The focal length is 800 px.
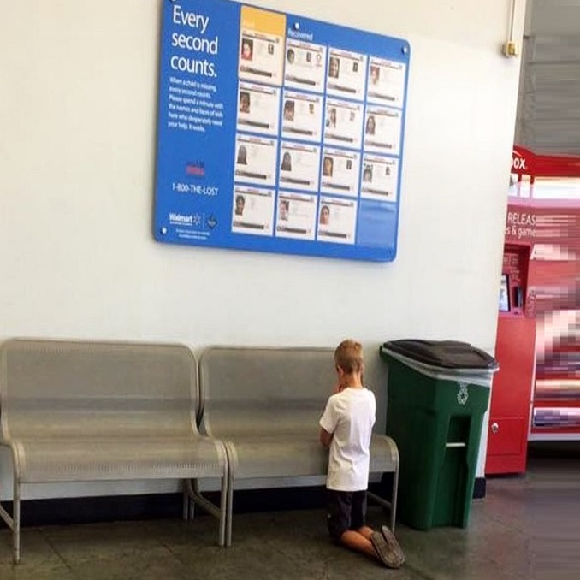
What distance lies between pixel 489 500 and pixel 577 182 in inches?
91.8

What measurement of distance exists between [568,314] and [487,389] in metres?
2.10

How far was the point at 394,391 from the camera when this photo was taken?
4.30 m

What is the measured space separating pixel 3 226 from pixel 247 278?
1.20m

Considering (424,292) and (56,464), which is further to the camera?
(424,292)

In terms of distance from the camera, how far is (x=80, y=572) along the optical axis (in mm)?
3180

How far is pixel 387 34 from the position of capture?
14.1ft

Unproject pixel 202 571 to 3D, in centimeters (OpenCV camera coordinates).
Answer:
(-36, 115, 330)

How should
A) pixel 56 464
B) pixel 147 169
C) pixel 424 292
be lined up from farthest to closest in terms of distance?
1. pixel 424 292
2. pixel 147 169
3. pixel 56 464

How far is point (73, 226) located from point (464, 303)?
2251mm

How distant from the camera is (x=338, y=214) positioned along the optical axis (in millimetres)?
4254

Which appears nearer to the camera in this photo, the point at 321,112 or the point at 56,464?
the point at 56,464

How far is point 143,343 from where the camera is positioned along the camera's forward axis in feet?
12.5

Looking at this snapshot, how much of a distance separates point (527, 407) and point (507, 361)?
1.24 ft

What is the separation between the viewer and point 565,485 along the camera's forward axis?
208 inches

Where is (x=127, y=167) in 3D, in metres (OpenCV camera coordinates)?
(-0.76, -0.58, 3.77)

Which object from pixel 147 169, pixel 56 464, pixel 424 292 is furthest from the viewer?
pixel 424 292

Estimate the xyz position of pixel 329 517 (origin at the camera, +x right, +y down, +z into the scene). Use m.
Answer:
(0.18, 1.05, 3.72)

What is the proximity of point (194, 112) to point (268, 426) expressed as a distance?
1.58 m

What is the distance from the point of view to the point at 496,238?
4.71 m

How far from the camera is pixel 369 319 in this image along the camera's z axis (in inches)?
173

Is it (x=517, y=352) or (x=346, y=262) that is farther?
(x=517, y=352)

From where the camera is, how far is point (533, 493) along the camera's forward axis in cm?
501
